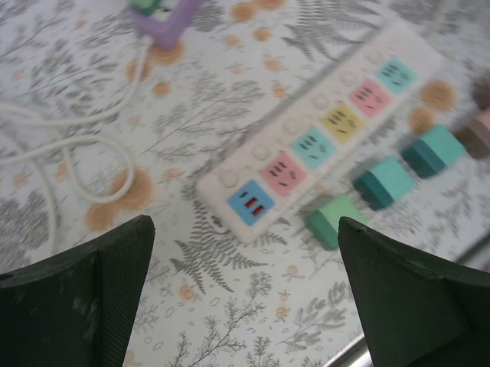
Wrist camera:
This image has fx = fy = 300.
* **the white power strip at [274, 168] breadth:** 77 mm.
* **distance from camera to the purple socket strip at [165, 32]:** 333 mm.
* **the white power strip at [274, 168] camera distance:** 296 mm.
